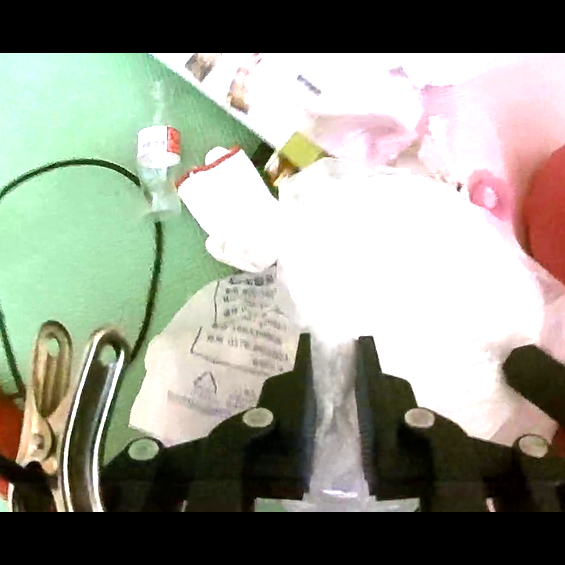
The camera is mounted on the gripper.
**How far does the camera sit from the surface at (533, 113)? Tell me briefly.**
0.326 m, roughly.

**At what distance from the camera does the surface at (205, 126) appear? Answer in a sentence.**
It's roughly 0.263 m from the lens.

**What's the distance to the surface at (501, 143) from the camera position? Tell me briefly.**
About 0.316 m.

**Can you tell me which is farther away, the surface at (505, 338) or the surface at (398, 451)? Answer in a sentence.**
It's the surface at (505, 338).

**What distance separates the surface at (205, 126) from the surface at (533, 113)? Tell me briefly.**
Around 0.363 m.

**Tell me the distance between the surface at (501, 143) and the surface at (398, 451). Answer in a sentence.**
It's about 0.363 m.

